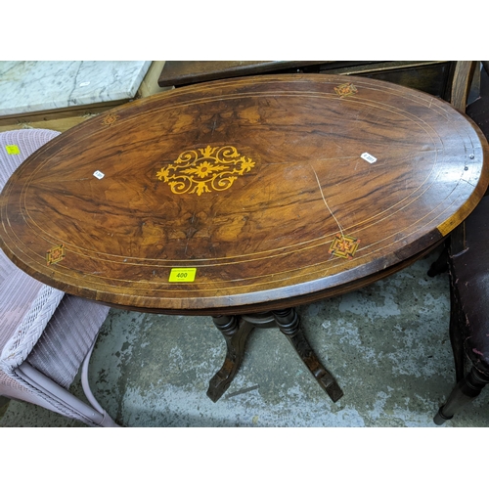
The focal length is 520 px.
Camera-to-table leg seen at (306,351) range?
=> 1.40 m, roughly.
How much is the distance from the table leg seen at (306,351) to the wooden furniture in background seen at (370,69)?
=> About 0.87 m.
